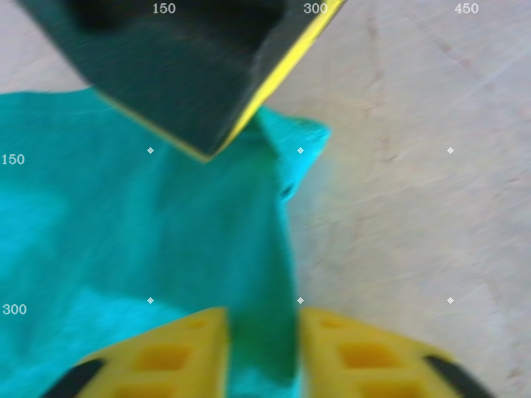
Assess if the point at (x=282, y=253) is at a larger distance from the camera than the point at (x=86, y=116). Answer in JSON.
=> {"value": false}
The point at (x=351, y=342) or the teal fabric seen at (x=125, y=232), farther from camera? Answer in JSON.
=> {"value": "teal fabric seen at (x=125, y=232)"}
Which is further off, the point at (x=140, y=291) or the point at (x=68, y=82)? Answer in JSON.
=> {"value": "point at (x=68, y=82)"}
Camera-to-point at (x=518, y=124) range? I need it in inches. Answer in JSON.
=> {"value_in": 3.8}
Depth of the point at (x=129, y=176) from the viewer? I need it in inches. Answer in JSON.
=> {"value_in": 4.8}
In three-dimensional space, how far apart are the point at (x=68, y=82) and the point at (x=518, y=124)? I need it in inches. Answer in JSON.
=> {"value_in": 7.1}
